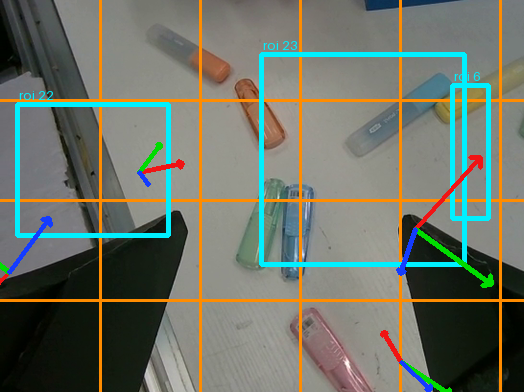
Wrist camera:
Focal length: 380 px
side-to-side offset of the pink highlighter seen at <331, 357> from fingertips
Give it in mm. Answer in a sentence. Seen from the wrist camera, the pink highlighter seen at <331, 357> is offset from the fingertips by 25 mm to the right.
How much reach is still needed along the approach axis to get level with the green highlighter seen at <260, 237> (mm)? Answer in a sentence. The forward offset of the green highlighter seen at <260, 237> from the gripper's fingertips along the tool axis is 90 mm.
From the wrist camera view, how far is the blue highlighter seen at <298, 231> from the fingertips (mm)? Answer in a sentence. Measured from the fingertips, the blue highlighter seen at <298, 231> is 184 mm away.
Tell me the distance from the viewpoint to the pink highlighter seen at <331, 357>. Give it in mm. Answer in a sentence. Along the camera's viewing axis, the pink highlighter seen at <331, 357> is 294 mm out.
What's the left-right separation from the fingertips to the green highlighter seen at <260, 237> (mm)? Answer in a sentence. The sideways correction needed to align the end effector with the green highlighter seen at <260, 237> is 36 mm to the left.
